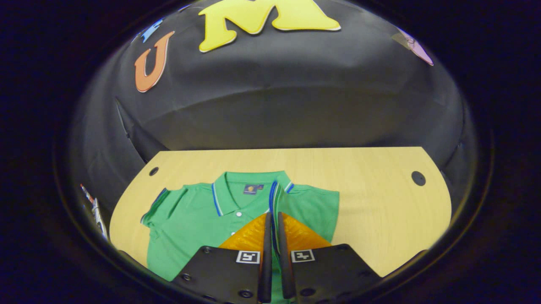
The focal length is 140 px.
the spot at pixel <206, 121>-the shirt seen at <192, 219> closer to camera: shirt seen at <192, 219>
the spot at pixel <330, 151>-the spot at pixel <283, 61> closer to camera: spot at pixel <283, 61>
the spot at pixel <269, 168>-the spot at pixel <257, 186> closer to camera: spot at pixel <257, 186>
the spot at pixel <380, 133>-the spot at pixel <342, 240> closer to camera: spot at pixel <342, 240>
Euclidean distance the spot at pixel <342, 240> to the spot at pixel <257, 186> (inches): 8.0
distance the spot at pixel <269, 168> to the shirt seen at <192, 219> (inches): 8.7
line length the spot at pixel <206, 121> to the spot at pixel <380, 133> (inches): 20.0
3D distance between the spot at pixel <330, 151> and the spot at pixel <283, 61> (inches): 10.9
